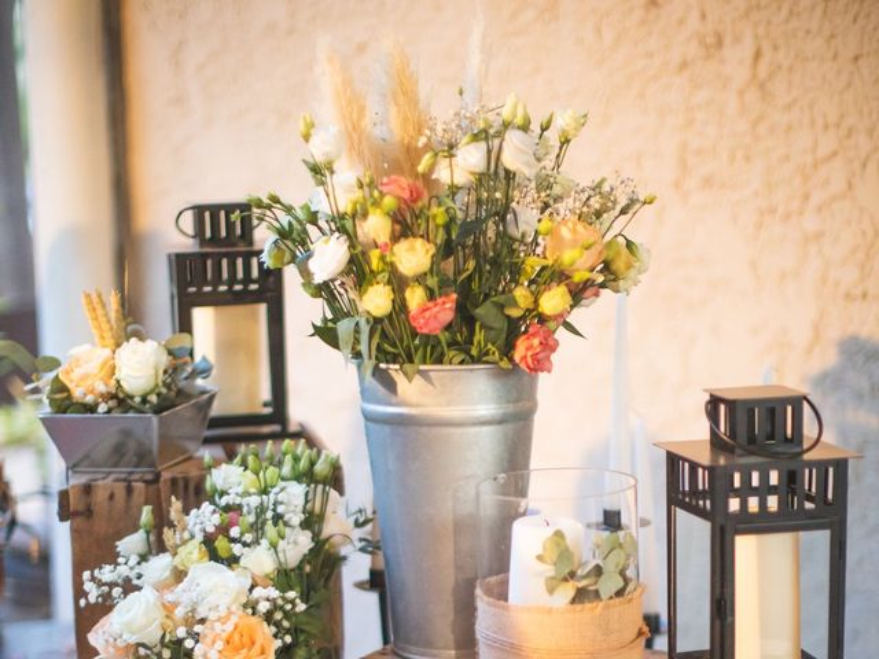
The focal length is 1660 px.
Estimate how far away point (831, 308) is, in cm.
261.6
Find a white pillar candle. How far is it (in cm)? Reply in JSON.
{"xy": [234, 354], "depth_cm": 202.7}
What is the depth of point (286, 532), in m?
1.642
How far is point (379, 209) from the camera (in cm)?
156.6
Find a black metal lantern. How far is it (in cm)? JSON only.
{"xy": [238, 321], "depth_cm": 202.9}
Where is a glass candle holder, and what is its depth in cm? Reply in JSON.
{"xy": [558, 536], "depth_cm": 152.7}
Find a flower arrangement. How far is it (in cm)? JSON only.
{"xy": [451, 231], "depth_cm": 160.7}
